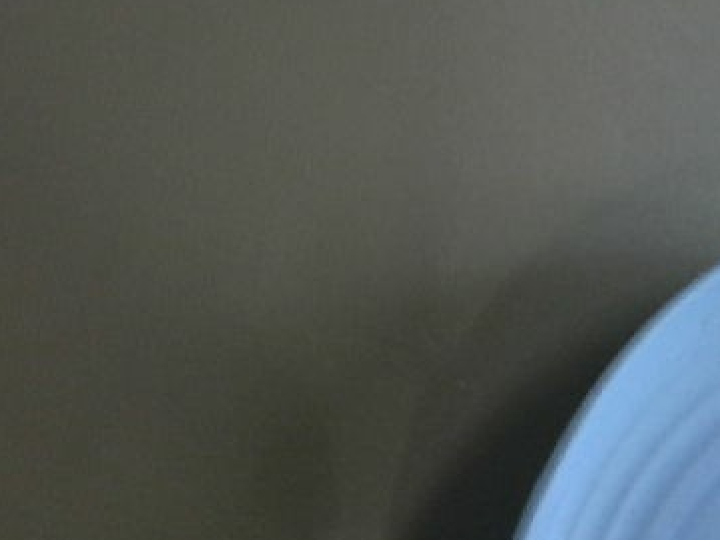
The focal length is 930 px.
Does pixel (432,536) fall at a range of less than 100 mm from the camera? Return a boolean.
false
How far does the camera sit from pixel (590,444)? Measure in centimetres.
~18.9 cm
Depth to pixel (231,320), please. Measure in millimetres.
~206 mm
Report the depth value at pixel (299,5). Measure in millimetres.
~217 mm
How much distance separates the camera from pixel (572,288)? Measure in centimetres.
~22.5 cm
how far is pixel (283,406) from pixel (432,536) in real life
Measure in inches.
~1.7 in
